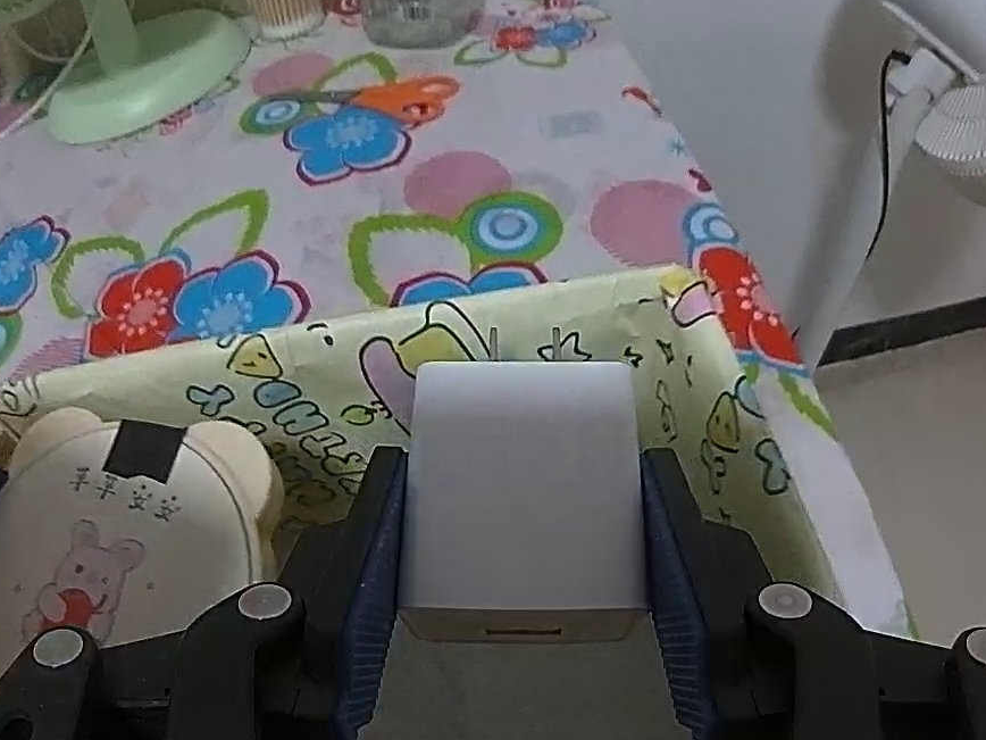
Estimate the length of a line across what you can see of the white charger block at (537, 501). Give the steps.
True span ≈ 3.7 cm
Edge pixels: (407, 501), (640, 501)
Apparent span = 640 - 407 = 233 px
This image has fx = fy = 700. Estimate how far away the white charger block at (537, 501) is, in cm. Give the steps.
Depth = focal length × true span / apparent span = 700 × 3.7 / 233 = 11.1 cm
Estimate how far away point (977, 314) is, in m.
1.107
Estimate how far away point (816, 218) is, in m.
0.834
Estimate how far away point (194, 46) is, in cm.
45.8
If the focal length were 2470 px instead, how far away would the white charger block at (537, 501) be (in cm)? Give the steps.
Depth = focal length × true span / apparent span = 2470 × 3.7 / 233 = 39.2 cm
